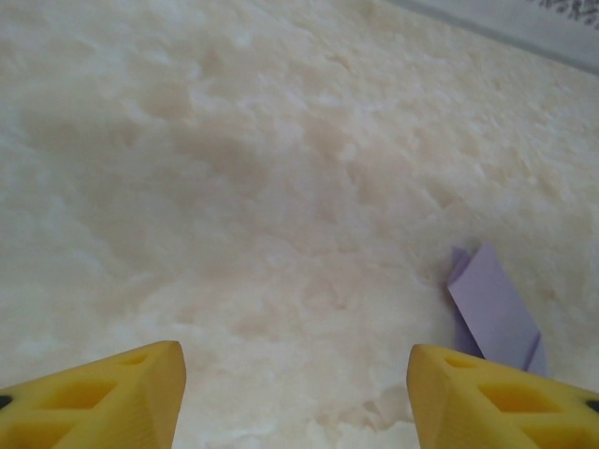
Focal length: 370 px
Which would the camera see as farther away: point column 377, row 32 or point column 564, row 404? Point column 377, row 32.
camera to point column 160, row 186 distance pls 0.254 m.
How far into the scene is point column 165, row 197, counting from the camera? 0.252 m.
What's the camera's distance to point column 557, row 122? 0.476 m.
Estimate, in the real 3D scene, the distance from point column 409, row 71 to point column 557, row 122. 0.234 m.
Under 0.1 m from the camera, point column 262, row 113? No.
What is the distance between the camera and point column 409, row 71? 0.398 m.
